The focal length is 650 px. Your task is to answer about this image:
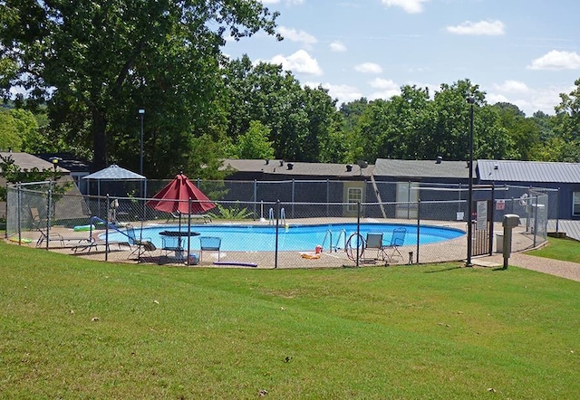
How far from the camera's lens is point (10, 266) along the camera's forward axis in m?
12.0

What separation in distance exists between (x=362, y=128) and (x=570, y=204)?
3199cm

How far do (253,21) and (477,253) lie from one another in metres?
19.6

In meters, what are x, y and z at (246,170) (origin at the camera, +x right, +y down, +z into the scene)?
(-2.55, -1.74, 38.53)

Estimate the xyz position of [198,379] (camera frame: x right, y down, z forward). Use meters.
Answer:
(-0.97, 1.91, 6.90)

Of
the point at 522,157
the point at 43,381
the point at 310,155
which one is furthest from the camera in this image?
the point at 522,157

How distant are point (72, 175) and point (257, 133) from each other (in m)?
18.8

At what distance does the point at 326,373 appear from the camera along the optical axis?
7566 millimetres

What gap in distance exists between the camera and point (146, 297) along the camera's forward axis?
10.7 metres

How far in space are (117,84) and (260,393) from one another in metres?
28.1

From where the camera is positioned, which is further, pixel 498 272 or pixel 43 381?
pixel 498 272

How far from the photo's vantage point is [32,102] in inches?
1257

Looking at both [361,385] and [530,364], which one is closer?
[361,385]

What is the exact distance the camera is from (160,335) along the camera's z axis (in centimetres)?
834

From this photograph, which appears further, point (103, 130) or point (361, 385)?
point (103, 130)

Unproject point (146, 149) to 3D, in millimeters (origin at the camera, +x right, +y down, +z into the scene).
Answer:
(-7990, -2798, 36250)

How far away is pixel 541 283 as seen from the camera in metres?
16.7

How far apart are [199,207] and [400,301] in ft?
33.2

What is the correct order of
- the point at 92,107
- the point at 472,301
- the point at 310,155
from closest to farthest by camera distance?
the point at 472,301
the point at 92,107
the point at 310,155

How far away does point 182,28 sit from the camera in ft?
115

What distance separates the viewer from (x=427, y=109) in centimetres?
5878

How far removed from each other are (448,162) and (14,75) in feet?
84.2

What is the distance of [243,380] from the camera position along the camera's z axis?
23.0ft
